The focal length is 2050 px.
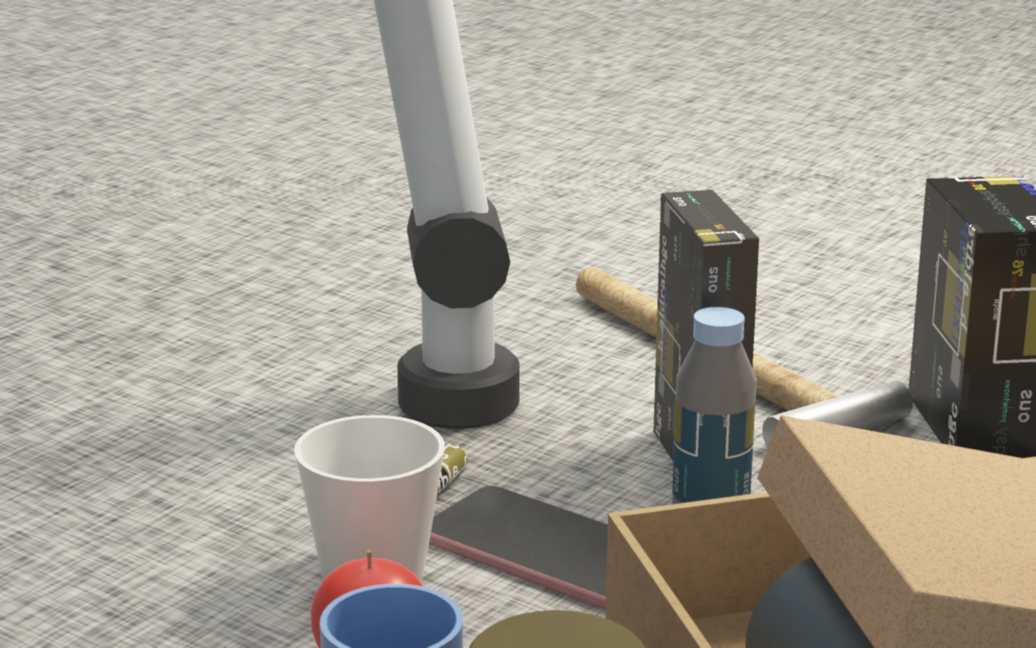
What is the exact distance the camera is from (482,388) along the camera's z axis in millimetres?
1383

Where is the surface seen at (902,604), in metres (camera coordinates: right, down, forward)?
(0.174, 0.127, 0.931)

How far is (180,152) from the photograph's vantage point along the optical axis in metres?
1.96

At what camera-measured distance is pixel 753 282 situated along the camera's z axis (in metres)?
1.26

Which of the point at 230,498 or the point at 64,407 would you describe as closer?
the point at 230,498

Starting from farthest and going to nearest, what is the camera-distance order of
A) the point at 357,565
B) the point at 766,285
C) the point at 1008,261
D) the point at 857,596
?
1. the point at 766,285
2. the point at 1008,261
3. the point at 357,565
4. the point at 857,596

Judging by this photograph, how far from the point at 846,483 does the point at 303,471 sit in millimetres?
320

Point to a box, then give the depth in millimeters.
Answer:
(977,314), 1308 millimeters

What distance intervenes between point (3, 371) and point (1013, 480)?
2.454 feet

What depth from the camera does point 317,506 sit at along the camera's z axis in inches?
45.92

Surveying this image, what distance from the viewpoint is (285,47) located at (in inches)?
91.23

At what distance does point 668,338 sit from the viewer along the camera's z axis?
1336 millimetres

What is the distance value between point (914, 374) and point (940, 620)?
20.22 inches

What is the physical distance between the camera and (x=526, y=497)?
50.54 inches

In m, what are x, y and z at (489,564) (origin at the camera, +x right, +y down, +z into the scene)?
(-0.017, 0.143, 1.217)

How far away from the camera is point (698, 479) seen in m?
1.25

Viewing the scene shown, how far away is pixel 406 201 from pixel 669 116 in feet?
1.20

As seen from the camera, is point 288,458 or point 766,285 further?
point 766,285

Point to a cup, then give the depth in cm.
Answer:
(371,504), 115.1 cm
